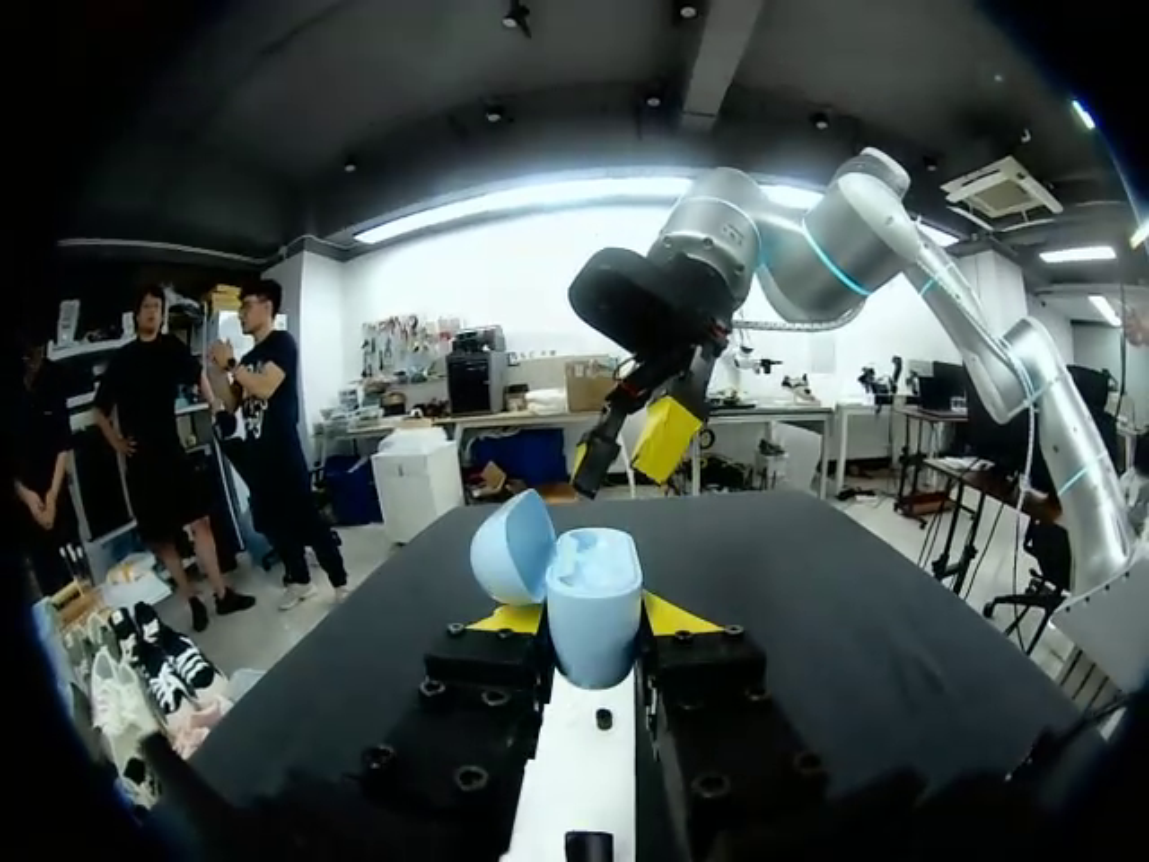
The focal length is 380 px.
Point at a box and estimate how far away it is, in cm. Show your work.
Location: (587, 376)
Endpoints: (590, 360), (590, 410)
Apparent span = 410 - 360 = 50 px
Actual span: about 32.5 cm
Distance = focal length * actual span / apparent span = 380 * 32.5 / 50 = 247.0 cm
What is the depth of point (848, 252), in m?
0.237
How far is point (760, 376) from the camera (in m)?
2.678
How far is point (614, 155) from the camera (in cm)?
224.5
